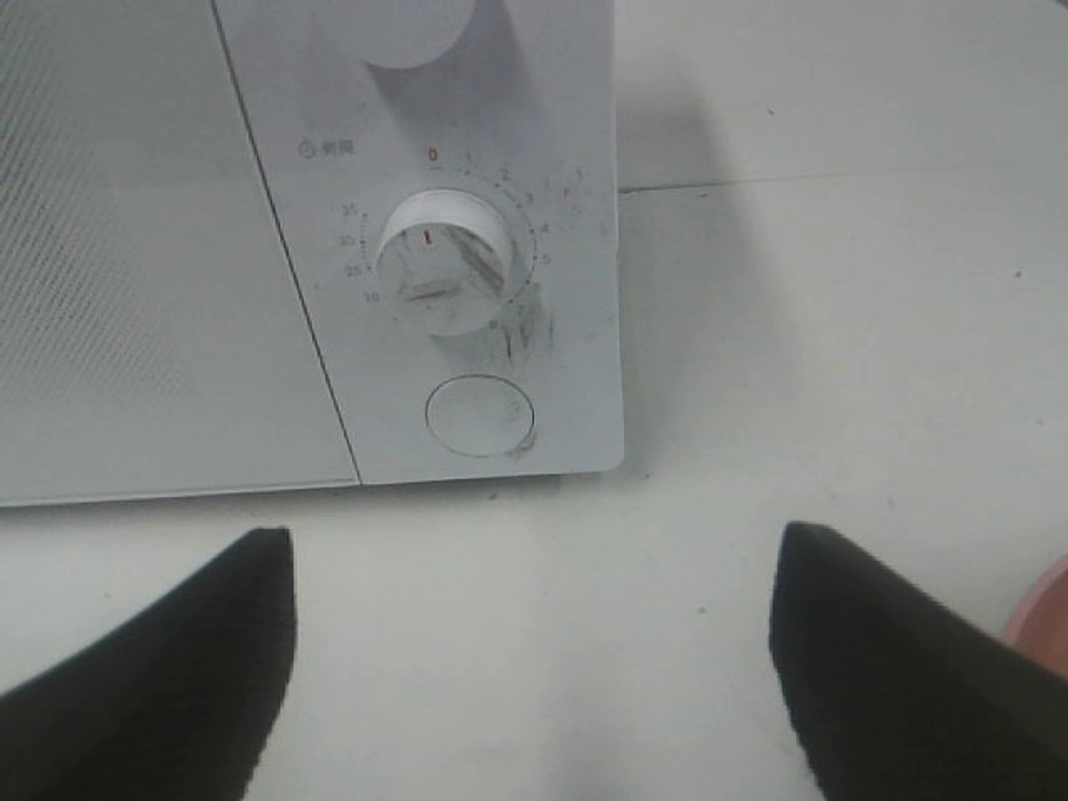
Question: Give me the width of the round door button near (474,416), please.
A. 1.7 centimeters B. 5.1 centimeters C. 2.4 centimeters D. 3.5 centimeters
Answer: D

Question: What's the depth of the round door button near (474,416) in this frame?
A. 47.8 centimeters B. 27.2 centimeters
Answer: B

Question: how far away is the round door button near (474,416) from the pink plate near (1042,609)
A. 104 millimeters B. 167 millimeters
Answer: B

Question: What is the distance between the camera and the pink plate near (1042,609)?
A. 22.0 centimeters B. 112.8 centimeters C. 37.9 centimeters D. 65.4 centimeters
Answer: A

